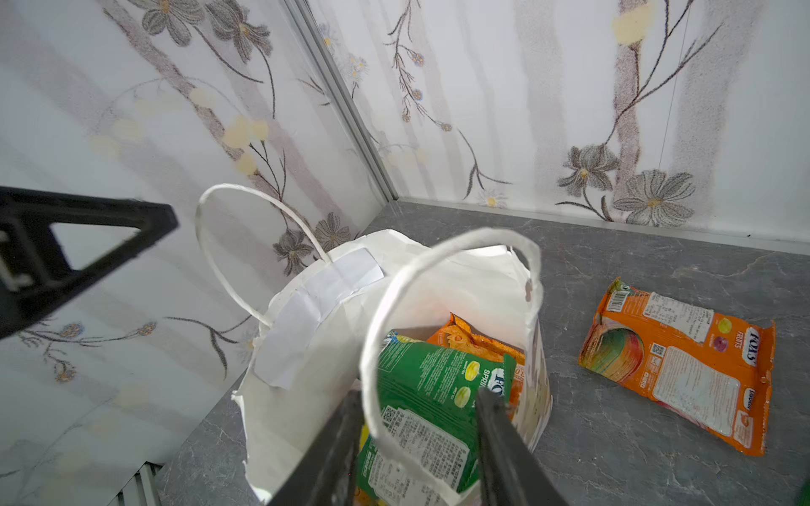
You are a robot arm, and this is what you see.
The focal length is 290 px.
Prompt: Will the fingertips go beyond the green packet at (431, 378) if the gripper is pushed forward 0.2 metres?
Response: Yep.

Prompt: Is the end effector's horizontal position to the right of the orange snack packet at (687, 355)?
Response: Nope.

Prompt: quick one: does the orange snack packet at (687, 355) move right or left to get to the green packet at (431, 378)?
Response: Left.

Prompt: After the gripper moves 0.1 metres in its pointing direction, are the fingertips beyond the point level with the orange snack packet at (687, 355)?
Response: Nope.

